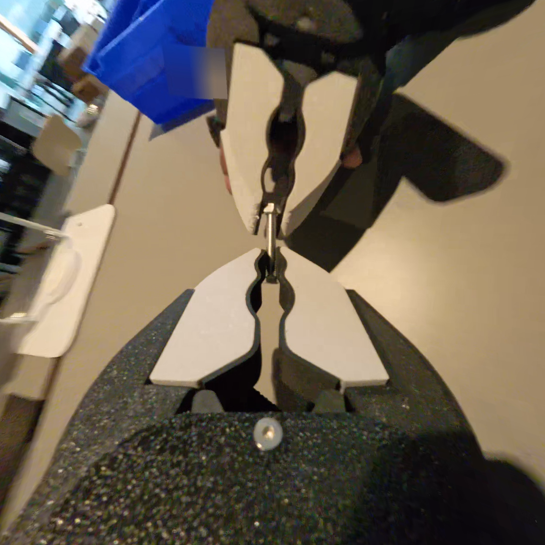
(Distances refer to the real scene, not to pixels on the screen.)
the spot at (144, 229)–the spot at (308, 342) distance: 30.5 cm
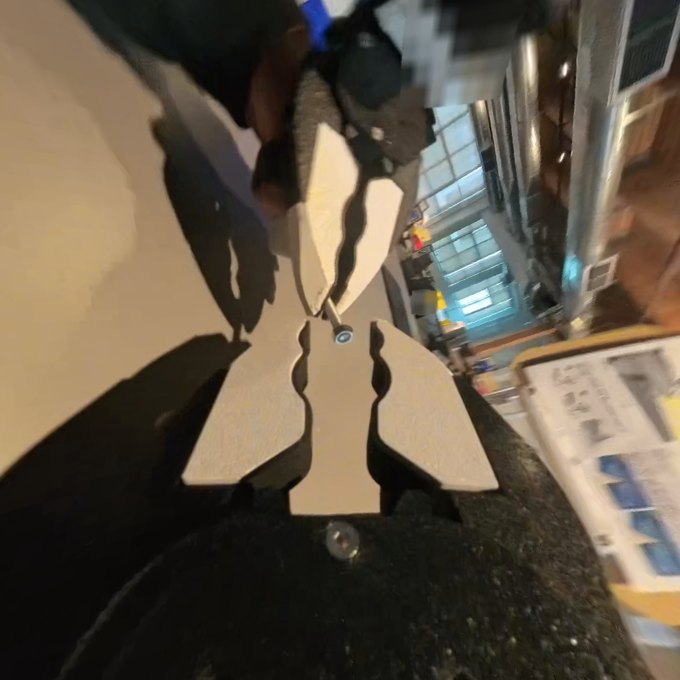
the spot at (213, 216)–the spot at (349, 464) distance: 22.0 cm
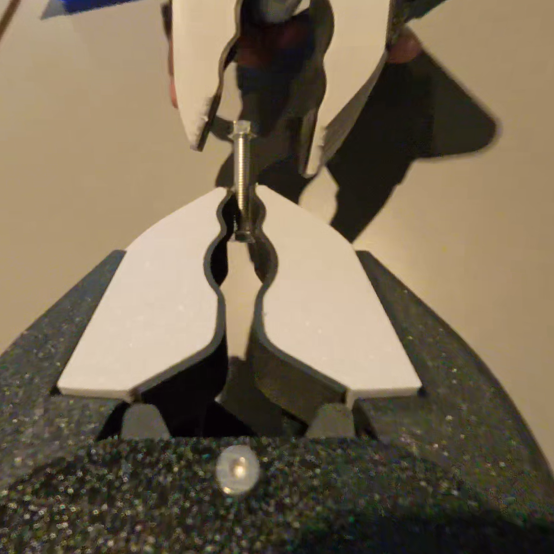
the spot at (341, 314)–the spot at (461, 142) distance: 16.3 cm
